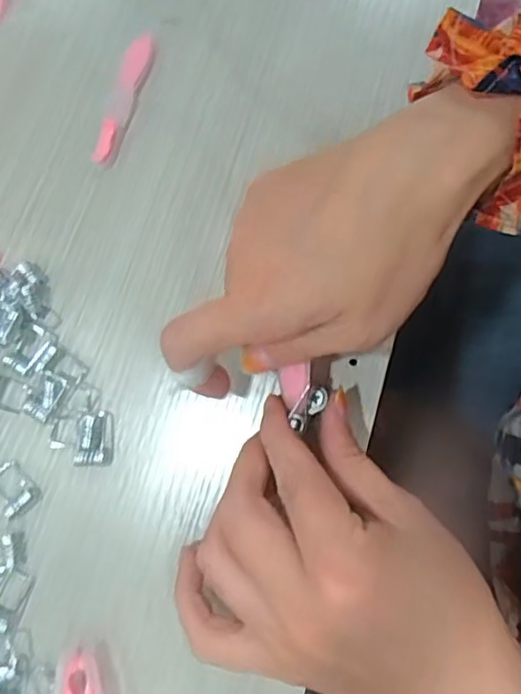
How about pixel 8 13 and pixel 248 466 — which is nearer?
pixel 248 466

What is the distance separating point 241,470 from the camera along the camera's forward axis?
0.262m

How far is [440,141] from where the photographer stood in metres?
0.212

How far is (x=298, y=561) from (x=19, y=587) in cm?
13.9

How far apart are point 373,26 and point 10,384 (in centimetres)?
25.8

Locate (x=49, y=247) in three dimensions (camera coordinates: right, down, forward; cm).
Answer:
(-10.4, -5.5, 31.8)

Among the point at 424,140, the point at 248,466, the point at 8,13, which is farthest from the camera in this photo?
the point at 8,13

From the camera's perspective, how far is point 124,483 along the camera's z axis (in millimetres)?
302

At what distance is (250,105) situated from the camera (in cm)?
30.3

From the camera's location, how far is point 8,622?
0.302 m

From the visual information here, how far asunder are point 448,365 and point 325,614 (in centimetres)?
29.1

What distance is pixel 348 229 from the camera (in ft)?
0.697

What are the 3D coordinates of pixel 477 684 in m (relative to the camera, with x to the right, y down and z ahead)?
(0.077, 0.112, 0.232)

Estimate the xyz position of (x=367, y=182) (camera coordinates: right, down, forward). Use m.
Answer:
(0.041, -0.063, 0.215)

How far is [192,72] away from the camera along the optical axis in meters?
0.310

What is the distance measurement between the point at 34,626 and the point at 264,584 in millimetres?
118

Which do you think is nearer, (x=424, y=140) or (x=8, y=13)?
(x=424, y=140)

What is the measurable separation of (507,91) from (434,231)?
0.202 feet

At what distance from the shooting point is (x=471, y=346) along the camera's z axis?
462 millimetres

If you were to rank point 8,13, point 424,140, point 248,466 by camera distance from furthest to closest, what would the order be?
point 8,13, point 248,466, point 424,140

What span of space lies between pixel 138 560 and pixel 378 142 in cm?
20.8

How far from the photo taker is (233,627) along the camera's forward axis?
0.260 meters
